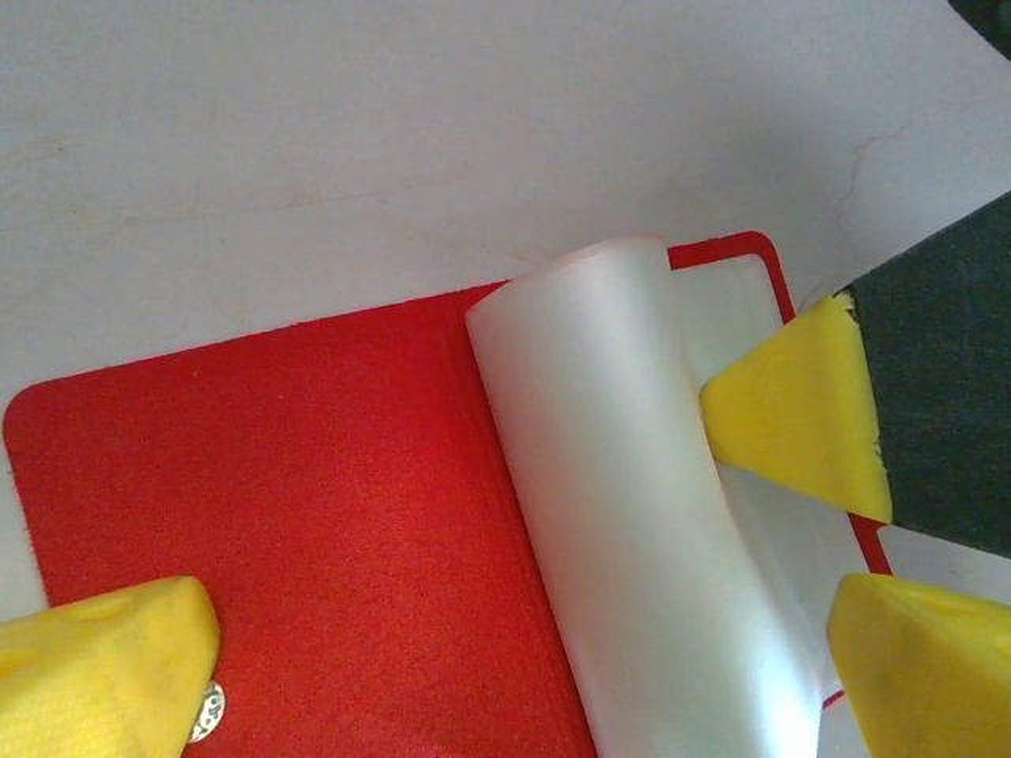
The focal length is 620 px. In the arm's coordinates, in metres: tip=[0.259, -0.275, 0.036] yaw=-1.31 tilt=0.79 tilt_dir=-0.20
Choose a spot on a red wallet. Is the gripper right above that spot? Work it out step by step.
Red wallet: pixel (316, 506)
Going straight down, the gripper lands at: (470, 597)
Error right in the image: about -0.028 m
Error up in the image: about 0.017 m
Image right, in the arm's axes = (cos(yaw), sin(yaw)) = (cos(-1.31), sin(-1.31)) = (0.258, -0.966)
Image up, in the arm's axes = (-sin(yaw), cos(yaw)) = (0.966, 0.258)
Move = error right * image right + error up * image up = -0.028 * (0.258, -0.966) + 0.017 * (0.966, 0.258) = (0.009, 0.031) m
Goal = tip + move = (0.259, -0.275) + (0.009, 0.031) = (0.268, -0.244) m
Distance to move = sqrt(0.009^2 + 0.031^2) = 0.032 m
Lined up (within 0.02 m)? 0.032 >= 0.02, so no
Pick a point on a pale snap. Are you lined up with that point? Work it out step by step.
Pale snap: pixel (202, 711)
Going straight down, the gripper lands at: (470, 597)
Error right in the image: about -0.042 m
Error up in the image: about -0.015 m
Image right, in the arm's axes = (cos(yaw), sin(yaw)) = (cos(-1.31), sin(-1.31)) = (0.258, -0.966)
Image up, in the arm's axes = (-sin(yaw), cos(yaw)) = (0.966, 0.258)
Move = error right * image right + error up * image up = -0.042 * (0.258, -0.966) + (-0.015) * (0.966, 0.258) = (-0.025, 0.037) m
Goal = tip + move = (0.259, -0.275) + (-0.025, 0.037) = (0.234, -0.238) m
Distance to move = sqrt((-0.025)^2 + 0.037^2) = 0.045 m
Lined up (within 0.02 m)? 0.045 >= 0.02, so no
